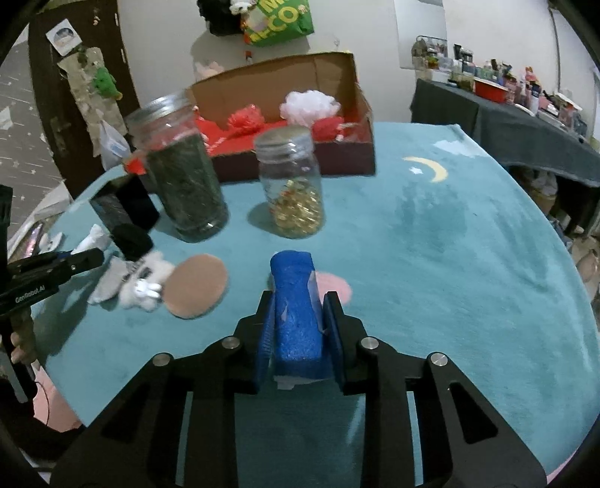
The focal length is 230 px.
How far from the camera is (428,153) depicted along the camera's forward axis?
26.7cm

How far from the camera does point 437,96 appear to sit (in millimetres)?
705

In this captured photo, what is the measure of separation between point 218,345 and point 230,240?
0.129 meters

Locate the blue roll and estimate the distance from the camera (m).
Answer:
(296,319), 0.102 m

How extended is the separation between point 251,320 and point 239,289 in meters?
0.065

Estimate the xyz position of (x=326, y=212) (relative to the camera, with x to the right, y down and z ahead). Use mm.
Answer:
(25, -24, 200)

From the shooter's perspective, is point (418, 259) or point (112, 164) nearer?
point (418, 259)

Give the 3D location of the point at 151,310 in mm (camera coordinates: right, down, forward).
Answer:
(-113, 54, 146)

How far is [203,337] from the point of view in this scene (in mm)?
128

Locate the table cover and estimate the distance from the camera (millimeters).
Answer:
(431, 240), 156 millimeters

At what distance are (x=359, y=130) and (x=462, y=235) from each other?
13.3 centimetres

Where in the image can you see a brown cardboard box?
(338, 94)

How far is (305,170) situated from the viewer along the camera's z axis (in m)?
0.151

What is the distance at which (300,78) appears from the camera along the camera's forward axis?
37.5 centimetres

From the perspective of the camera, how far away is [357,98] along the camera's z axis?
317mm

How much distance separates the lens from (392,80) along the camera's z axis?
37.71 inches

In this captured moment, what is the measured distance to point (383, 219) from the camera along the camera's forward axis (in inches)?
7.14

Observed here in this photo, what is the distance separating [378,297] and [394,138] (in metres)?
0.289

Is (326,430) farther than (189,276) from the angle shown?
No

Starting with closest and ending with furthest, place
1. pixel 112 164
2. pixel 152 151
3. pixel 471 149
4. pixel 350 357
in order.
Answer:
pixel 350 357
pixel 152 151
pixel 471 149
pixel 112 164
